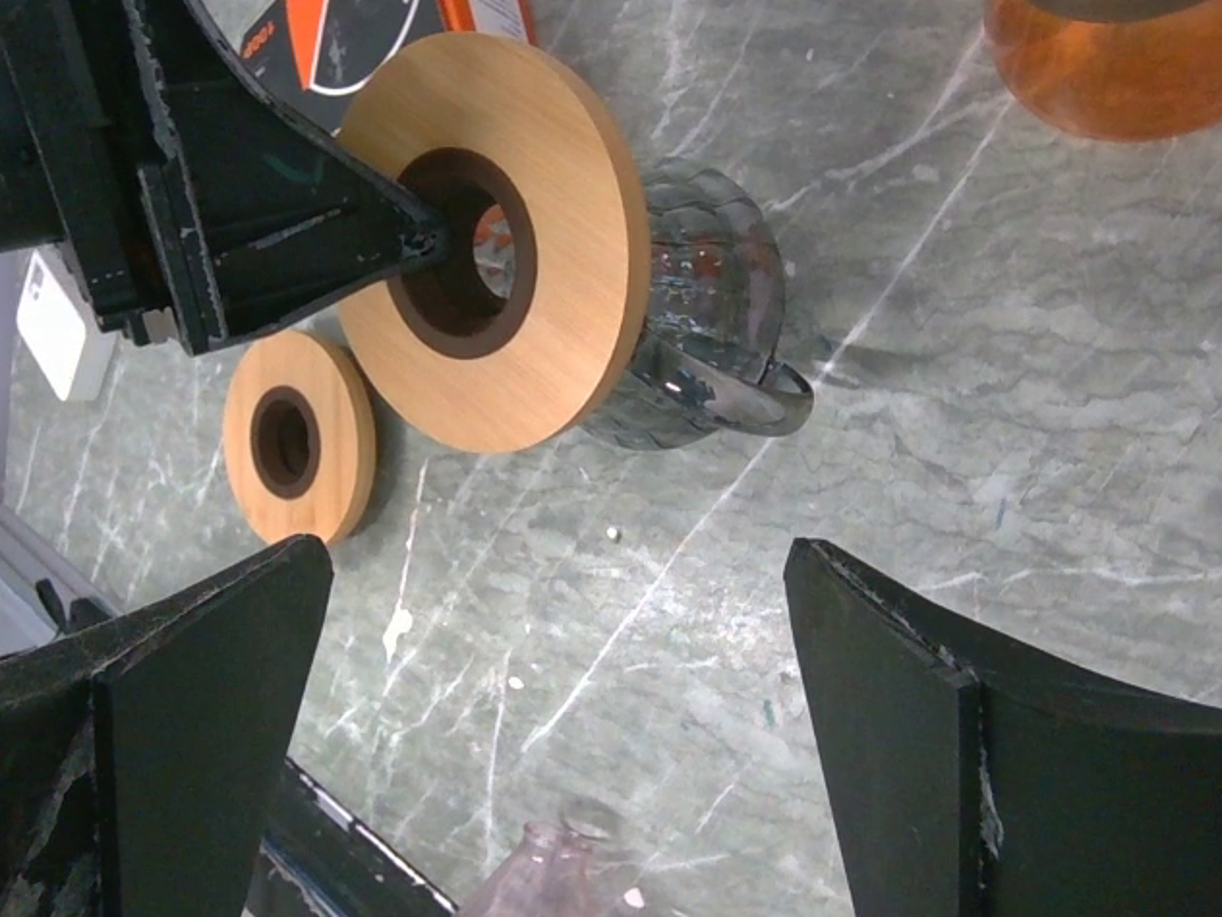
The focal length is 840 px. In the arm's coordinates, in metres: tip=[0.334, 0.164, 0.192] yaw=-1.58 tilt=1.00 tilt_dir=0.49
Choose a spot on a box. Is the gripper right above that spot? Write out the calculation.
Box: pixel (331, 31)
Where the gripper would land: (880, 485)
Error right in the image ≈ -0.216 m
Error up in the image ≈ 0.190 m
Image right, in the arm's axes = (cos(yaw), sin(yaw)) = (cos(-1.58), sin(-1.58)) = (-0.009, -1.000)
Image up, in the arm's axes = (-sin(yaw), cos(yaw)) = (1.000, -0.009)
Move = error right × image right + error up × image up = -0.216 × (-0.009, -1.000) + 0.190 × (1.000, -0.009) = (0.192, 0.214) m
Goal = tip + move = (0.334, 0.164) + (0.192, 0.214) = (0.526, 0.378) m
Distance to move = √(0.192² + 0.214²) = 0.288 m
Lined up (within 0.02 m)? 0.288 ≥ 0.02, so no
